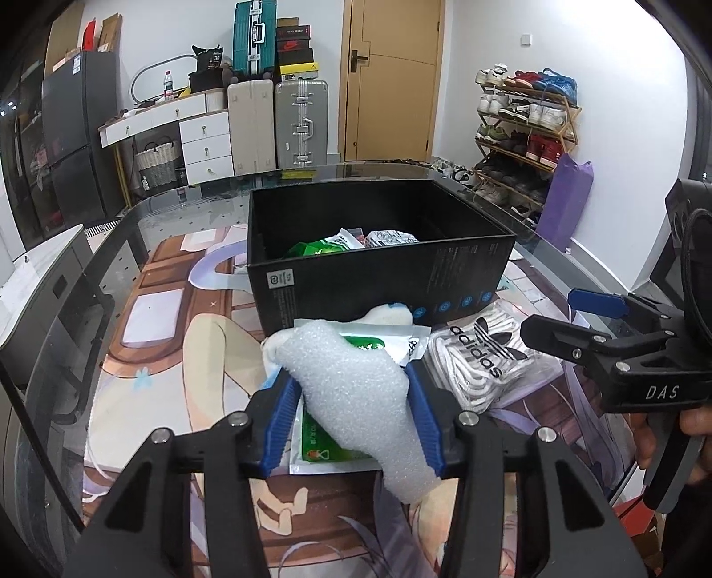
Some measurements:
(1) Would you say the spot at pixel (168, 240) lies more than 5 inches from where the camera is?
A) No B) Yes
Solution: B)
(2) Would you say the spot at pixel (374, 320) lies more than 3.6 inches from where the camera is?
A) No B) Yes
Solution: B)
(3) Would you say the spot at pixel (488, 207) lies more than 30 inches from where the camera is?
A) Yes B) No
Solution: B)
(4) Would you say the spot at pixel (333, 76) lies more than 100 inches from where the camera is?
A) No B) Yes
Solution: A)
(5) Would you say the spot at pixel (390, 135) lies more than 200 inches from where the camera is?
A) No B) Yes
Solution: A)
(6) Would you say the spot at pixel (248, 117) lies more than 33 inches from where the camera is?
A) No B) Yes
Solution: B)
